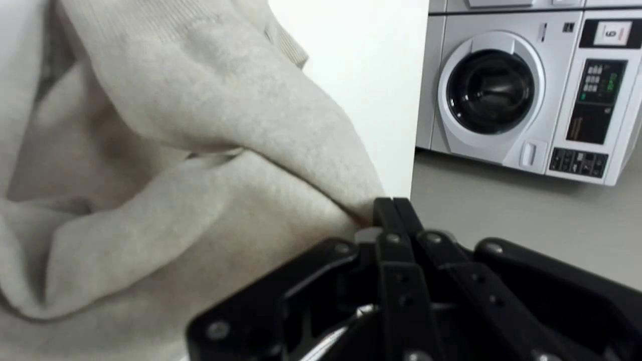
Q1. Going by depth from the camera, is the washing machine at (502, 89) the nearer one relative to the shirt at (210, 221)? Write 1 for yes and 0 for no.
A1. 0

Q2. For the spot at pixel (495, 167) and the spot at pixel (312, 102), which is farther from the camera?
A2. The spot at pixel (495, 167)

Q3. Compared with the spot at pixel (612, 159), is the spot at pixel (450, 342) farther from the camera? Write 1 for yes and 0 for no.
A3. 0

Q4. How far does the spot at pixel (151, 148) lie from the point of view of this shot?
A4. 25.9 centimeters

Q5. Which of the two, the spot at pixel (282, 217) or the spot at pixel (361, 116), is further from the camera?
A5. The spot at pixel (361, 116)

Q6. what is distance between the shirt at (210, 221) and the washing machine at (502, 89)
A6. 207.2 centimeters

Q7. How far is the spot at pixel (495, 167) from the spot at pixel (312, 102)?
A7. 196.4 centimeters

